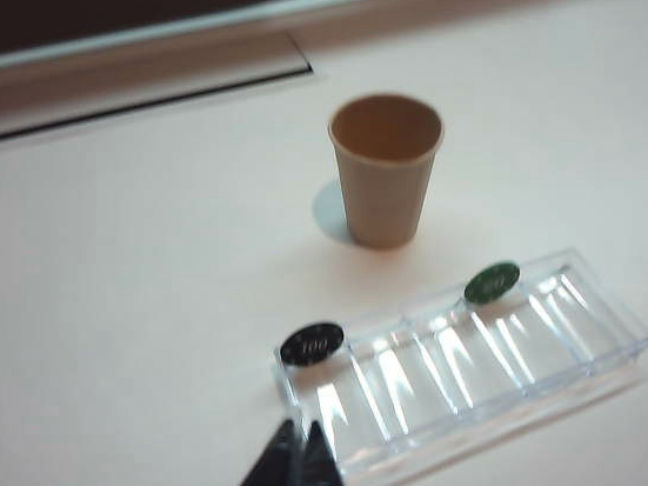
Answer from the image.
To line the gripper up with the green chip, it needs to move 100 millimeters right.
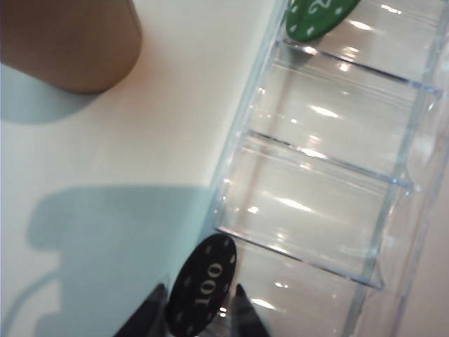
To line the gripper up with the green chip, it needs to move 41 millimeters right.
